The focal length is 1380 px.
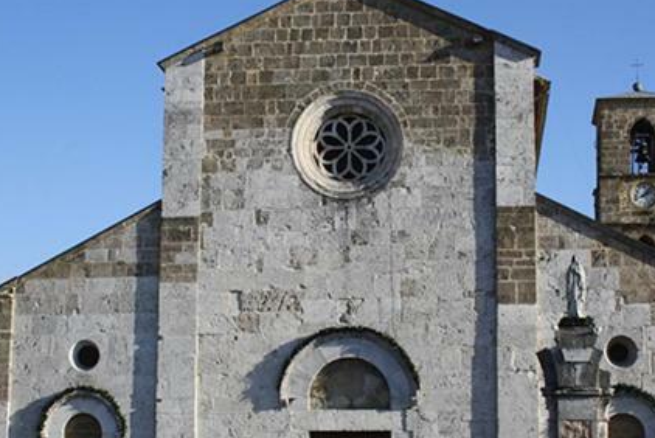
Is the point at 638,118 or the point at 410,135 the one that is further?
the point at 638,118

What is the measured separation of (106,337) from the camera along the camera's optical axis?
2626cm

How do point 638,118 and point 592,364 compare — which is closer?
point 592,364

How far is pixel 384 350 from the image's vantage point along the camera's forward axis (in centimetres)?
2536

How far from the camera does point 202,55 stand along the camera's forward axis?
2688 centimetres

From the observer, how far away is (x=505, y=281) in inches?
988

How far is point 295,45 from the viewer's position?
87.7 ft

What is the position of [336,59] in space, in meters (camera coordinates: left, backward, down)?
(-0.17, -26.60, -3.06)

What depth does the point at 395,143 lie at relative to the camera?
2618cm

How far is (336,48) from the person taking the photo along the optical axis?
87.3 feet

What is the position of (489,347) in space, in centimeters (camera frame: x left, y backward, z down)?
(-296, -2506, 234)

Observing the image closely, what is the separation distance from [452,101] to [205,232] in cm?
530

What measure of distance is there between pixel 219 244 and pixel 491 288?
5.21 m

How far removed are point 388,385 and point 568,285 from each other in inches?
197

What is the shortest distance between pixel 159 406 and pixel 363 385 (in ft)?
12.6

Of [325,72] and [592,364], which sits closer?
[592,364]

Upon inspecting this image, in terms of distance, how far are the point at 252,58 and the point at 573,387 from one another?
9584 millimetres

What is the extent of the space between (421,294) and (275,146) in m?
4.01

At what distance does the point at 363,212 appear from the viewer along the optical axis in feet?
85.2

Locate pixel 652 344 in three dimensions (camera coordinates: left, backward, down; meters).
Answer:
(-5.86, -24.69, 2.25)

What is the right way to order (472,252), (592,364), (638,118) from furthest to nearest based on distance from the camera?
(638,118), (472,252), (592,364)

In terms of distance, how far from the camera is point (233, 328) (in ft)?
84.9

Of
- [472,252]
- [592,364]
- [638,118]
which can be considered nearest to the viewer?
[592,364]
